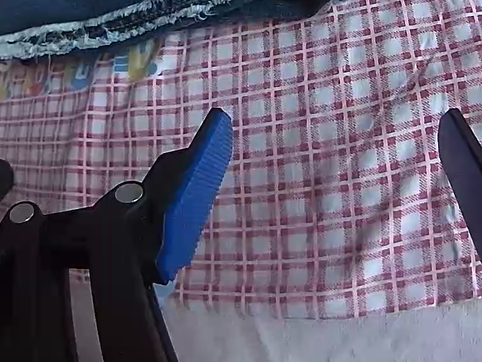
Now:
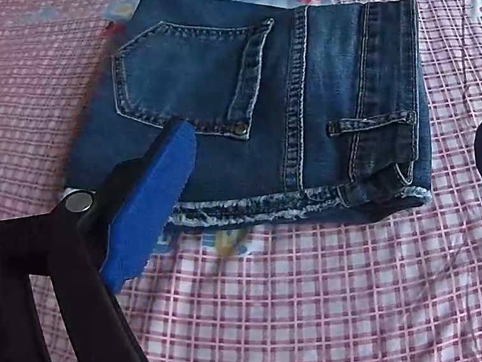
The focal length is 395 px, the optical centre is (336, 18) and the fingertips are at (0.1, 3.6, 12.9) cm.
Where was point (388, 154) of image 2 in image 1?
out of view
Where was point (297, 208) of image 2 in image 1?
[203, 3]
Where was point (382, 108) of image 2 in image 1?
out of view
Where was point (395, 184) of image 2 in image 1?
out of view
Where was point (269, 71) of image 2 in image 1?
out of view
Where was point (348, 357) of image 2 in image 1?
[273, 217]
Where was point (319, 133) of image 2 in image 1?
out of view
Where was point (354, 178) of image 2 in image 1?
out of view
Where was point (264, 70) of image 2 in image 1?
out of view
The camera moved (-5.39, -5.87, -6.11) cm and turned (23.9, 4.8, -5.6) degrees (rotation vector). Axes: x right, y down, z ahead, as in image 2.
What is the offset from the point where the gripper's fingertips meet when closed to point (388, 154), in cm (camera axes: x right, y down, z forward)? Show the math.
Match in image 1: out of view, so can't triangulate
Depth by eye ≈ 22.5 cm
Right of the camera ≈ 3.1 cm
Down from the camera ≈ 8.1 cm
Offset = (right, down, depth) - fingertips = (3.1, 8.1, 22.5) - (0.1, 3.6, 12.9) = (3.0, 4.5, 9.6) cm
Between the fingers? no
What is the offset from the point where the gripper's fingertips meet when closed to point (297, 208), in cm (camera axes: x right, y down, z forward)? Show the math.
Match in image 1: (203, 3)
Lens distortion: large, but it mostly cancels out here
Without the rotation = (203, 3) rotated by (-23.9, -4.8, 5.6) degrees = (148, 161)
Shift in x = 148 - 297 = -149 px
Pixels from centre = 148 - 336 = -188 px
Depth = (focal length · move right - pixels from centre · move ahead) / shift = (395 · (-5.39) - (-188) · (-6.11)) / (-149) = (-2129.05 - 1148.68) / (-149) = -3277.73 / (-149) = 22.0 cm
Right of the camera ≈ -2.4 cm
Down from the camera ≈ 11.6 cm
Offset = (right, down, depth) - fingertips = (-2.4, 11.6, 22.0) - (0.1, 3.6, 12.9) = (-2.5, 8.0, 9.1) cm
Between the fingers? no
